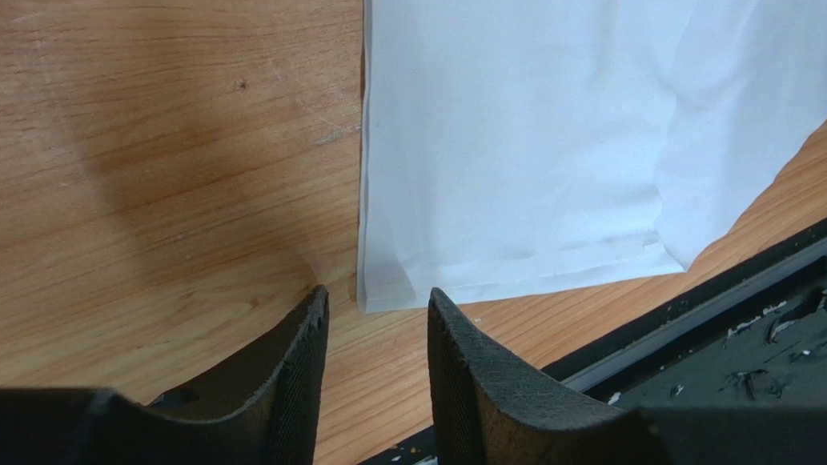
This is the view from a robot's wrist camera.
Input: For alignment with the white cloth near [608, 77], would you move the gripper left or right?
Options: left | right
Output: right
Input: how far ahead along the gripper direction is the white cloth near [608, 77]
Options: 25.8 cm | 12.5 cm | 6.0 cm | 53.4 cm
Output: 6.0 cm
